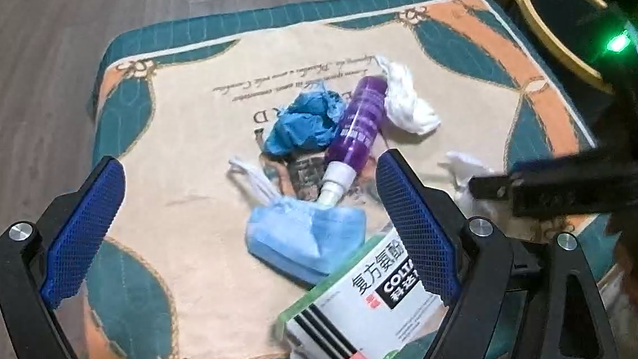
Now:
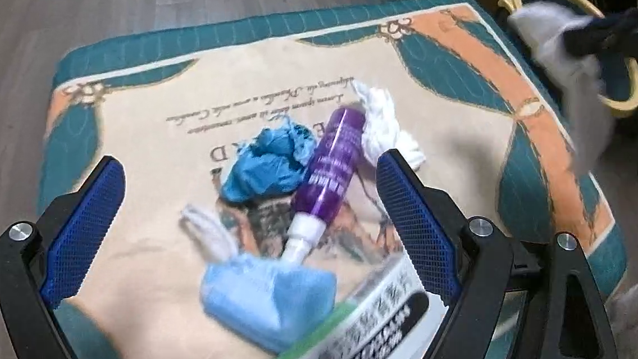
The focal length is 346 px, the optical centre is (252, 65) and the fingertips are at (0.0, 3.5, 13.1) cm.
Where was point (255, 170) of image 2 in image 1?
[295, 123]
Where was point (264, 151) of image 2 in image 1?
[301, 111]
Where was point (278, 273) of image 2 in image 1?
[316, 210]
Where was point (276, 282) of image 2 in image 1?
[313, 217]
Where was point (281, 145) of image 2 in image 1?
[316, 105]
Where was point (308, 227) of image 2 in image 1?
[340, 173]
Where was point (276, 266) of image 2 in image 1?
[313, 206]
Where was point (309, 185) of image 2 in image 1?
[341, 137]
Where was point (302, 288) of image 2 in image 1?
[337, 220]
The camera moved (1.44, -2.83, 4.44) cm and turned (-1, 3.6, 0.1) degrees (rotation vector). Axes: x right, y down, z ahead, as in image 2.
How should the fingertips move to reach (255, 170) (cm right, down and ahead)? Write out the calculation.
Same point in image 1: (295, 123)
Lens distortion: small
Corrected for the turn = (295, 123) rotated by (1, -3.6, -0.1) degrees = (273, 116)
Shift in y = 116 - 170 = -54 px
Pixels from centre = 116 - 65 = 51 px
Depth = (focal length * move down - pixels from centre * move ahead) / shift = (346 * (-2.83) - 51 * 4.44) / (-54) = (-979.18 - 226.44) / (-54) = -1205.62 / (-54) = 22.3 cm
Right of the camera: about 0.2 cm
Down from the camera: about 7.0 cm
Offset = (right, down, depth) - fingertips = (0.2, 7.0, 22.3) - (0.0, 3.5, 13.1) = (0.2, 3.5, 9.2) cm
Between the fingers? no
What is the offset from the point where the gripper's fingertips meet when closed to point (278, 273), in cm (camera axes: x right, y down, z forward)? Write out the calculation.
Same point in image 1: (316, 210)
Lens distortion: too large to triangulate
Depth: about 17.7 cm
Right of the camera: about 1.5 cm
Down from the camera: about 12.3 cm
Offset = (right, down, depth) - fingertips = (1.5, 12.3, 17.7) - (0.0, 3.5, 13.1) = (1.5, 8.8, 4.6) cm
Between the fingers? no
